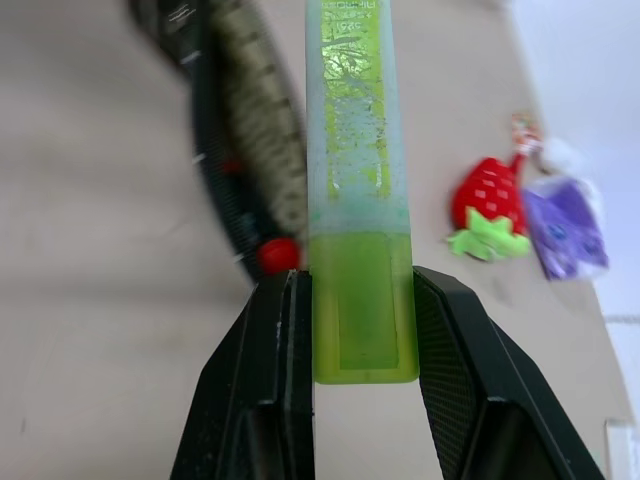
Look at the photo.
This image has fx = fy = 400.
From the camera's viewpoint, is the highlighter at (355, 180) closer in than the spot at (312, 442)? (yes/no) no
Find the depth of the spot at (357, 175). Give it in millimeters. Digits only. 96
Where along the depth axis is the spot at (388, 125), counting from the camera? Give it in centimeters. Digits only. 10.0
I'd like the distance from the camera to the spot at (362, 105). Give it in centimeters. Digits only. 10.1
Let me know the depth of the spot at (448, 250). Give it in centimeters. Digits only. 38.2
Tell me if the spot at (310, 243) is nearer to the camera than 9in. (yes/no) yes
